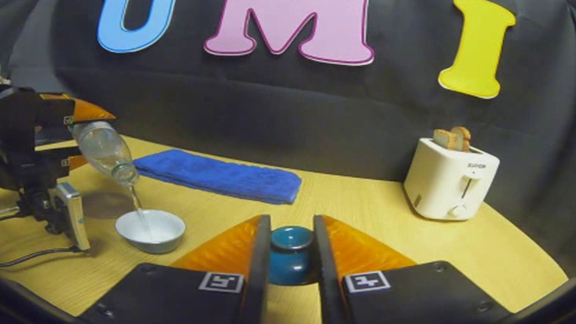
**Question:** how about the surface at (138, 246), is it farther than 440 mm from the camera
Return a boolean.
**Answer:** False

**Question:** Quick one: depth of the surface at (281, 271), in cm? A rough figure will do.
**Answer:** 11 cm.

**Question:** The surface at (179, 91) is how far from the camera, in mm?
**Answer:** 541 mm.

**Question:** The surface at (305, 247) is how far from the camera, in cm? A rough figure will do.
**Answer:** 12 cm.

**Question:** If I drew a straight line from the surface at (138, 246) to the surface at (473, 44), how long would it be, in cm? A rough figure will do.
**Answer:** 78 cm.

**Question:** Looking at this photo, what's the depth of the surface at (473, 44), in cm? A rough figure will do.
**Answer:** 36 cm.

